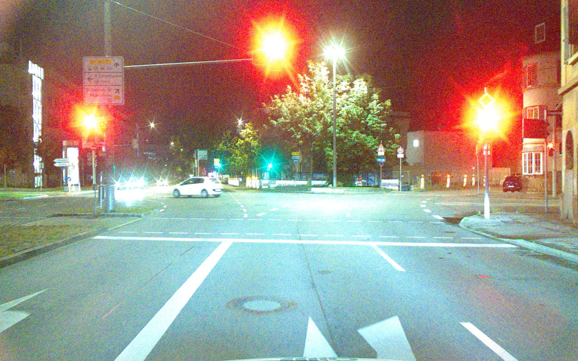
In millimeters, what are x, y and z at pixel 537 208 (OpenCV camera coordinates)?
(10875, 1300, 21702)

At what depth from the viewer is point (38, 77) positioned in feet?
251

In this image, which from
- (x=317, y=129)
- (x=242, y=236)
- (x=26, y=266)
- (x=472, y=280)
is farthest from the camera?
(x=317, y=129)

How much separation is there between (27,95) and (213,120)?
96.7 feet

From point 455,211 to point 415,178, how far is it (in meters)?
37.8

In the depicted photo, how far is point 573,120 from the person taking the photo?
572 inches

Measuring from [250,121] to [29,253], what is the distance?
6440cm

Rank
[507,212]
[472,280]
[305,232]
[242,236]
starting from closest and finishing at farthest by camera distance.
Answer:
[472,280], [242,236], [305,232], [507,212]

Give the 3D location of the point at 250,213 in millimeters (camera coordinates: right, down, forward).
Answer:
(-1836, 1429, 20386)

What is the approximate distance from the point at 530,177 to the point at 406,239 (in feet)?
92.6

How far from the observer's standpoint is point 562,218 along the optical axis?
1572cm

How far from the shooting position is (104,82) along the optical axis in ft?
61.0

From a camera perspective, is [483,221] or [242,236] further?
[483,221]

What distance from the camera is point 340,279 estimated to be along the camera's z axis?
7324mm

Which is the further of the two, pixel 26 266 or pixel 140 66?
pixel 140 66

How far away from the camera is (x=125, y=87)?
18.6 meters

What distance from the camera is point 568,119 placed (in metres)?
15.3

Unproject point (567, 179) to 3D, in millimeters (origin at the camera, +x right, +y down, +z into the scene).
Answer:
(8625, 56, 15283)

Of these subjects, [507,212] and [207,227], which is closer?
[207,227]

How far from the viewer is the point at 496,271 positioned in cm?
801

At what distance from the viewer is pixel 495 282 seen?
7.19 metres

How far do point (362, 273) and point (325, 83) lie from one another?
42.0m

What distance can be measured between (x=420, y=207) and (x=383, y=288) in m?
16.7
